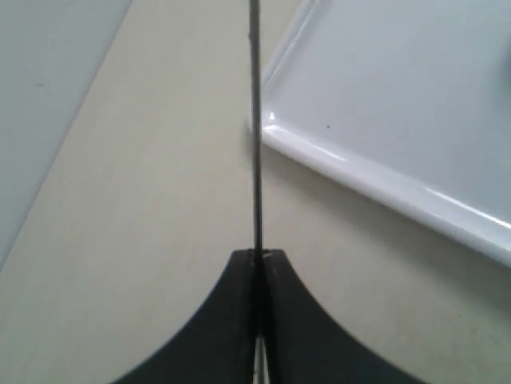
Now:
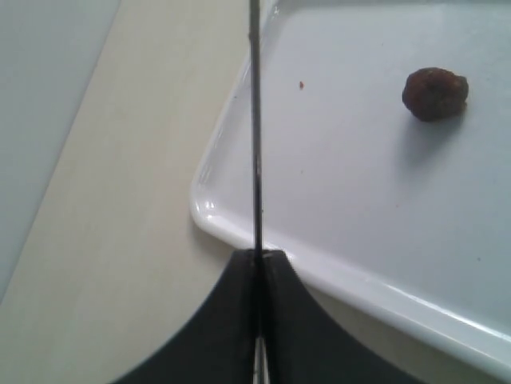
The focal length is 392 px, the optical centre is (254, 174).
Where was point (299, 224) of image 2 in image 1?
[371, 140]
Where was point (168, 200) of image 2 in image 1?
[222, 110]
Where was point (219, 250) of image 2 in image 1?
[278, 162]
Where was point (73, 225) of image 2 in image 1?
[116, 129]
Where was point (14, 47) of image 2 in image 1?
out of view
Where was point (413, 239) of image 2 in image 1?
[508, 161]
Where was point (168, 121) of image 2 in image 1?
[227, 27]
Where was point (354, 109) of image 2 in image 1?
[453, 20]
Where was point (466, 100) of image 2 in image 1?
out of view
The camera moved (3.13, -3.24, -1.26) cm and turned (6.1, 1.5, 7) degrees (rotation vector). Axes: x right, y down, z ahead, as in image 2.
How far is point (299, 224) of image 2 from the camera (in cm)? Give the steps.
Match in image 1: (371, 140)
Lens distortion: small
Without the rotation = (371, 140) rotated by (-6.1, -1.5, -7) degrees = (357, 169)
Parallax in x = 357 - 299 = 58 px
Pixels from centre = 357 - 254 = 103 px
Depth = (focal length × move right - pixels from centre × move ahead) / parallax = (392 × 3.13 - 103 × (-1.26)) / 58 = (1226.96 - (-129.78)) / 58 = 1356.74 / 58 = 23.4 cm
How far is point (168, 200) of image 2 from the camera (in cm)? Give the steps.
Match in image 1: (222, 110)
Lens distortion: small
Without the rotation = (222, 110) rotated by (-6.1, -1.5, -7) degrees = (207, 157)
Parallax in y = 157 - 200 = -43 px
Pixels from centre = 157 - 174 = -17 px
Depth = (focal length × move down - pixels from centre × move ahead) / parallax = (392 × (-3.24) - (-17) × (-1.26)) / (-43) = (-1270.08 - 21.42) / (-43) = -1291.5 / (-43) = 30.0 cm
